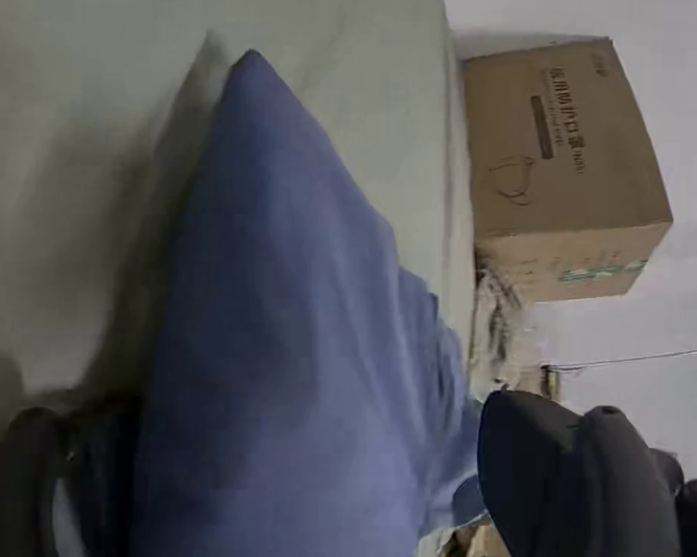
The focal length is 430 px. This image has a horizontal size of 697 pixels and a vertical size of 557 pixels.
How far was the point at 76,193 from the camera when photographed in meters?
0.079

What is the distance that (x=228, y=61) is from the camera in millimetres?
129

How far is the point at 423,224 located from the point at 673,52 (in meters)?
1.263

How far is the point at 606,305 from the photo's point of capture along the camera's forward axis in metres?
2.729

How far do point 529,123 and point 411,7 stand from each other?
26.48 inches

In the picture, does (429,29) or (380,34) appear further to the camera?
(429,29)

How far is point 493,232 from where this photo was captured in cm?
95.4

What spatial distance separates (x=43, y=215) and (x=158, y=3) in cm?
7.0

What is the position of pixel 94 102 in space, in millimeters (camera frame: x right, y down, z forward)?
(-58, -39, 80)

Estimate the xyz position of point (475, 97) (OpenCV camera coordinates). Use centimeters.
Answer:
(36.7, -50.0, 109.5)

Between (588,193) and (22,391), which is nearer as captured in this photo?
(22,391)

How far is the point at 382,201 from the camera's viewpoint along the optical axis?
0.933ft

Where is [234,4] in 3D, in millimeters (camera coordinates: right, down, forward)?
(-41, -99, 129)

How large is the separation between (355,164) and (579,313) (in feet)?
10.068

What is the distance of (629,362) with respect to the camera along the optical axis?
9.689 feet

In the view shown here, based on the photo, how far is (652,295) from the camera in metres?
2.595

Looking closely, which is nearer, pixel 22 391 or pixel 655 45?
pixel 22 391

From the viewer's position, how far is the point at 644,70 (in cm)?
105.4

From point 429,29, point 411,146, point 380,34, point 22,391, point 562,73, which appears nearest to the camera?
point 22,391

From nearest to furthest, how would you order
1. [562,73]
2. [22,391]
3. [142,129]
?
1. [22,391]
2. [142,129]
3. [562,73]

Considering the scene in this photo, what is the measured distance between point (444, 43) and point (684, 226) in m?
1.992

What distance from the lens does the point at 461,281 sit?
2.279ft

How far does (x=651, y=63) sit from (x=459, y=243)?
1.048 m
